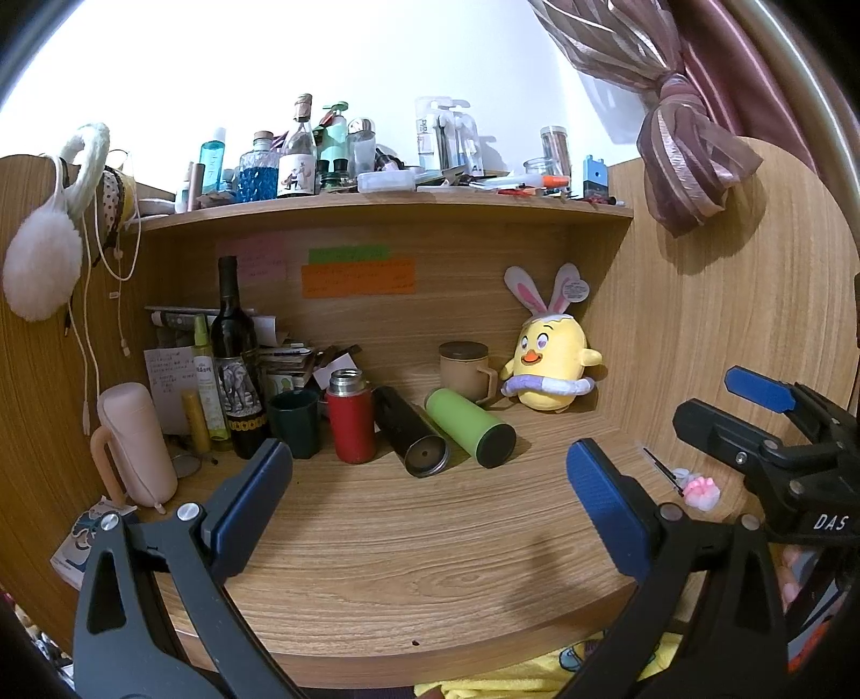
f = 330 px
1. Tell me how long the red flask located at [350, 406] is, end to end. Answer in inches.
5.3 in
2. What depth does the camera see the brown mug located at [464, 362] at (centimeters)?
56.8 cm
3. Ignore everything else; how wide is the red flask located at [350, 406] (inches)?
2.3 in
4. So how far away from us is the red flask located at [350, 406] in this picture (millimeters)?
419 mm
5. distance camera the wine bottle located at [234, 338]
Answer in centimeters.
39.4 cm
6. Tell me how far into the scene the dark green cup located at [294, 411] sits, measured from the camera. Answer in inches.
16.3 in
